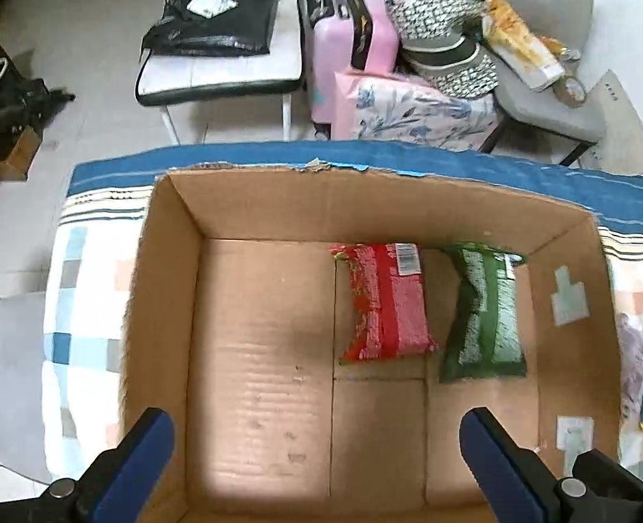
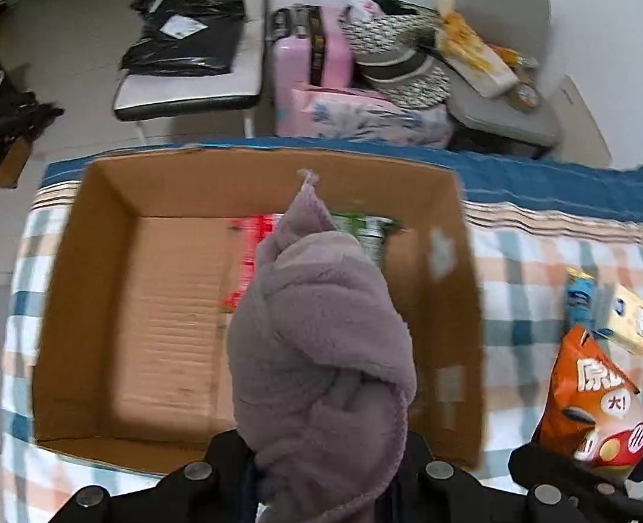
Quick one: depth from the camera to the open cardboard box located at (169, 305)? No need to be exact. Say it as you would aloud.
Thirty-six centimetres
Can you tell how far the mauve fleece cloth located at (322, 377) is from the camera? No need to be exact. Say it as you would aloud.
Eight centimetres
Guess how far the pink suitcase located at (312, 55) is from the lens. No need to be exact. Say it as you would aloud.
Ninety-eight centimetres
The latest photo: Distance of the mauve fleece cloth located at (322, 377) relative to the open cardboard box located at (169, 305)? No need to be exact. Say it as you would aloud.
Thirty-two centimetres
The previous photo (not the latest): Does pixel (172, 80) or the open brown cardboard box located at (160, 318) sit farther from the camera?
Pixel (172, 80)
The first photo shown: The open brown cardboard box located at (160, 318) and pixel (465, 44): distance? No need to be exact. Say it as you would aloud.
One hundred four centimetres
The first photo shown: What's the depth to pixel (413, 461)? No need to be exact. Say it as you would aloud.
Twenty-eight centimetres
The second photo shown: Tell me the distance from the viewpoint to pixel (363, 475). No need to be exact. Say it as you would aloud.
Seven centimetres
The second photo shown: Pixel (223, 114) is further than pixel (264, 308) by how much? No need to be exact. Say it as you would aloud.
One hundred thirty-eight centimetres
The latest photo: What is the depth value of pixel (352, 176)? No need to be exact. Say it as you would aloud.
Thirty-four centimetres
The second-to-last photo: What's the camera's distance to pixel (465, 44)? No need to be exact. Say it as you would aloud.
Eighty-five centimetres
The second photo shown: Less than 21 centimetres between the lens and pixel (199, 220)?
No
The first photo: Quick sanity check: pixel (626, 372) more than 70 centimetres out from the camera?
No
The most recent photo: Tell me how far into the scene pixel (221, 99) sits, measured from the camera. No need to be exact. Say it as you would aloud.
Ninety-three centimetres
